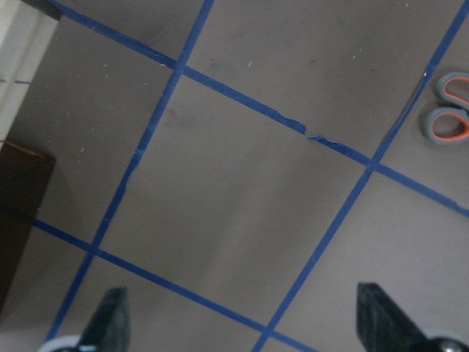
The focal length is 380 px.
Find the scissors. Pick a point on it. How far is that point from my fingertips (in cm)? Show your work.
Where the fingertips would meet: pixel (240, 294), depth ≈ 16.0 cm
Scissors: pixel (445, 85), depth ≈ 38.7 cm
Forward = object depth - fingertip depth = 38.7 - 16.0 = 22.7 cm
Right of the fingertips ≈ 23.0 cm
Down from the fingertips ≈ -13.5 cm
Distance = sqrt(forward^2 + right^2 + down^2) = sqrt(22.7^2 + 23.0^2 + (-13.5)^2) = 35.0 cm
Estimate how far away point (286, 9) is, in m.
0.384
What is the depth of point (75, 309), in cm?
46.6
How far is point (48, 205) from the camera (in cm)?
43.9
